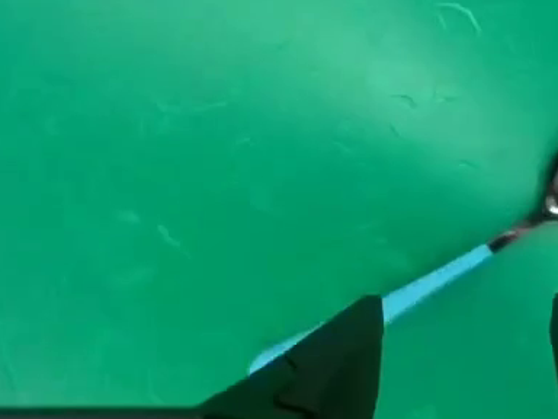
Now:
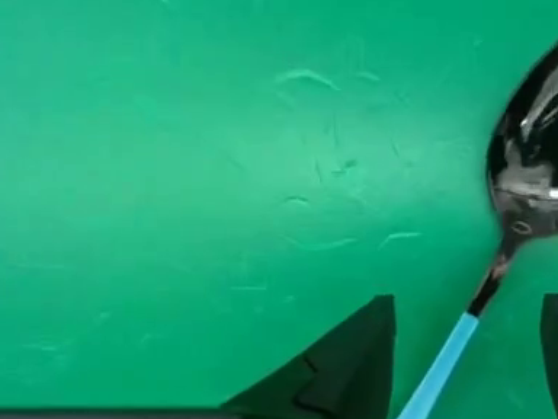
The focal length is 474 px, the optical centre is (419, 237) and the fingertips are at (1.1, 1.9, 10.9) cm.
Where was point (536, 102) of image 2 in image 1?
out of view
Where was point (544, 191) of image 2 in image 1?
out of view
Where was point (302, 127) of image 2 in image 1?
[435, 51]
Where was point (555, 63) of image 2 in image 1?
out of view
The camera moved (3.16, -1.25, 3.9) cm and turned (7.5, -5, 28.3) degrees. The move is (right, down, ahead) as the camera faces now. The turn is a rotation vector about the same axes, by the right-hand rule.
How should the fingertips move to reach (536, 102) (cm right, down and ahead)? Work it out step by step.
In image 1: out of view, so can't triangulate
Depth by eye: about 13.9 cm
Right of the camera = (x - centre x) * depth / focal length = (536 - 419) * 13.9 / 474 = 3.4 cm
Down from the camera = (y - centre y) * depth / focal length = (102 - 237) * 13.9 / 474 = -4.0 cm
Offset = (right, down, depth) - fingertips = (3.4, -4.0, 13.9) - (1.1, 1.9, 10.9) = (2.3, -5.9, 3.0) cm
Would closing now pinch that exact spot? no
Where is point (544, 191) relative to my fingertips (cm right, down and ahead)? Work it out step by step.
In image 1: out of view, so can't triangulate
Depth by eye: about 14.0 cm
Right of the camera = (x - centre x) * depth / focal length = (544 - 419) * 14.0 / 474 = 3.7 cm
Down from the camera = (y - centre y) * depth / focal length = (191 - 237) * 14.0 / 474 = -1.4 cm
Offset = (right, down, depth) - fingertips = (3.7, -1.4, 14.0) - (1.1, 1.9, 10.9) = (2.6, -3.3, 3.1) cm
Would closing now pinch that exact spot? no
